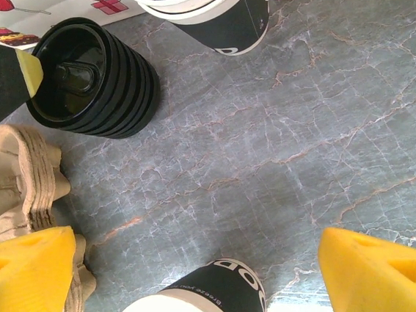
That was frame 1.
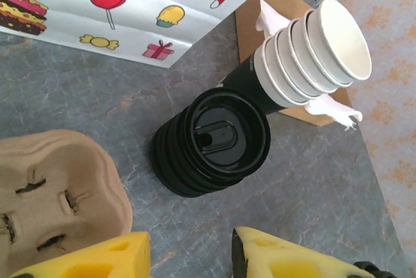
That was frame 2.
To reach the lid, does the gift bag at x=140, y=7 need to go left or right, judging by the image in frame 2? right
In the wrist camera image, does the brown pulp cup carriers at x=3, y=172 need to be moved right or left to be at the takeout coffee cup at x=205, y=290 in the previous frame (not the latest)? right
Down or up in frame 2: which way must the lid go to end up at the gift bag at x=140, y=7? up
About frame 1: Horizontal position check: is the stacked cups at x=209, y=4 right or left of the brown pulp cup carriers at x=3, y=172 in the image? right
